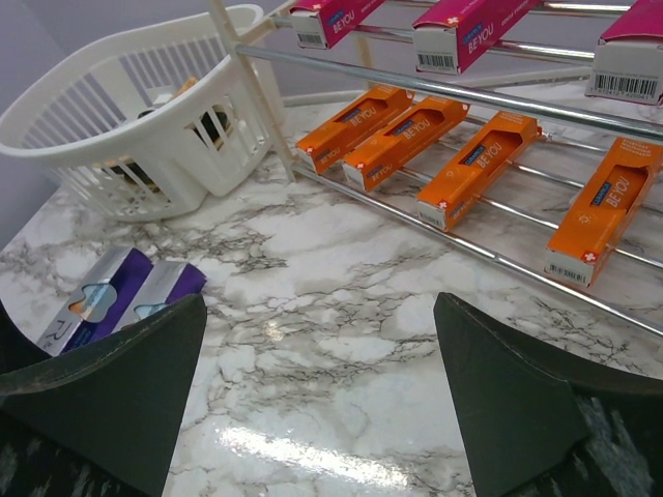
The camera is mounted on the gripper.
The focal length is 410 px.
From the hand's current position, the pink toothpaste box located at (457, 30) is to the right.
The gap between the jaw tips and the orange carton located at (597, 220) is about 27.9 cm.
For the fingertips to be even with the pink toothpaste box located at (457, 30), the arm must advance 17.5 cm.
